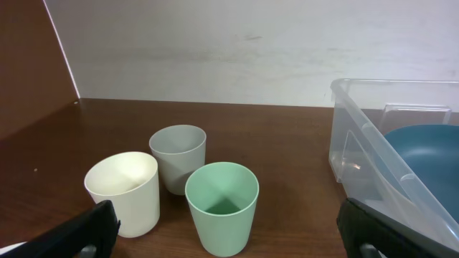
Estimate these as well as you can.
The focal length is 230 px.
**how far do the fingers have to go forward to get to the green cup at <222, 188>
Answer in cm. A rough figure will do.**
16 centimeters ahead.

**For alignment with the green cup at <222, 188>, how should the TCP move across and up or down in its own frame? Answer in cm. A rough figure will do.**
You'd move 1 centimeter to the left and 12 centimeters down.

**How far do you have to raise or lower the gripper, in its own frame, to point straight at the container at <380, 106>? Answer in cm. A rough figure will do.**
In the tool frame, the vertical correction needed to align with the container at <380, 106> is 6 centimeters down.

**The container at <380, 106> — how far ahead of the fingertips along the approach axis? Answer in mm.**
279 millimeters.

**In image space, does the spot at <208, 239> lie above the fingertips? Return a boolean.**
False.

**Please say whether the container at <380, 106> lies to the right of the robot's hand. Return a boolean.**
True

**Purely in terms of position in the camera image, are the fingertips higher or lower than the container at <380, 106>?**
The fingertips are lower in the camera image.

